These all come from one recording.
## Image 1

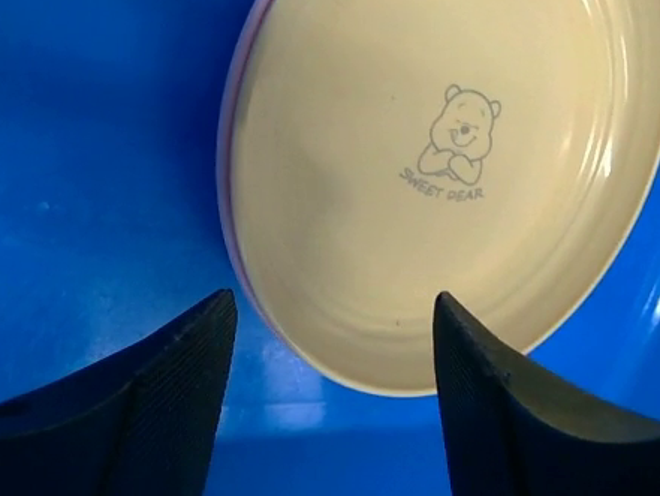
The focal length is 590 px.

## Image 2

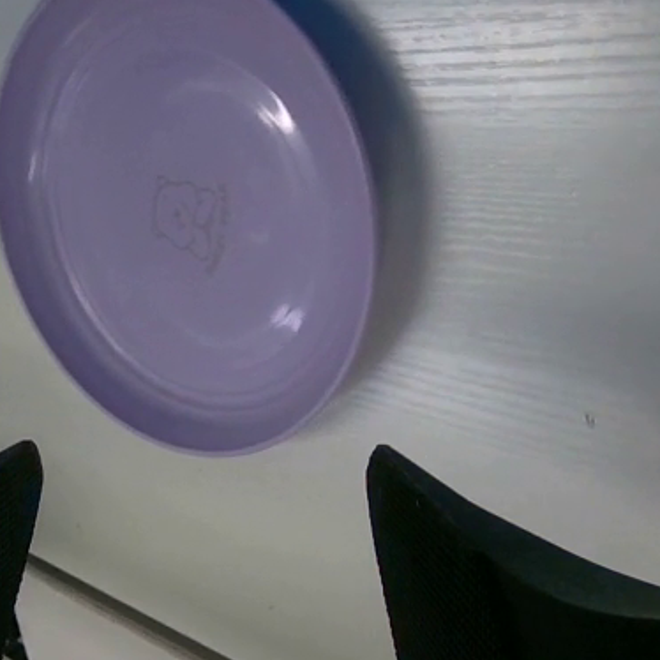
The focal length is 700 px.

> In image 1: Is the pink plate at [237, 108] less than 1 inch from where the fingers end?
No
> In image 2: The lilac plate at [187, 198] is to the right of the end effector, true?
No
